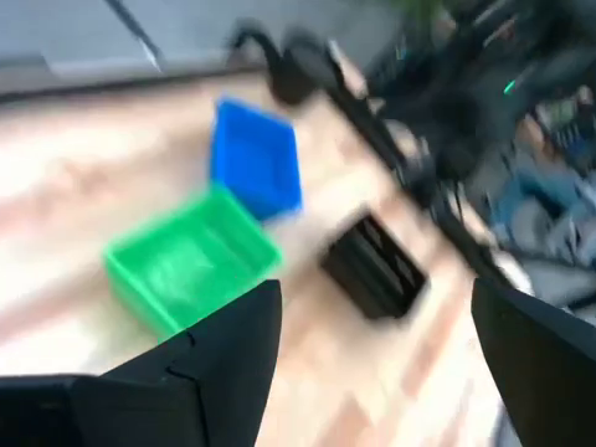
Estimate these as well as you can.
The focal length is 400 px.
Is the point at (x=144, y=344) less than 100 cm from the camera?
yes

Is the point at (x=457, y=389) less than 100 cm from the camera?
yes

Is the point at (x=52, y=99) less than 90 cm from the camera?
yes

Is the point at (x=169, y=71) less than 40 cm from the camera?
no

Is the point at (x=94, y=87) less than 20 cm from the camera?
no

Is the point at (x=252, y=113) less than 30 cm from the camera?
no

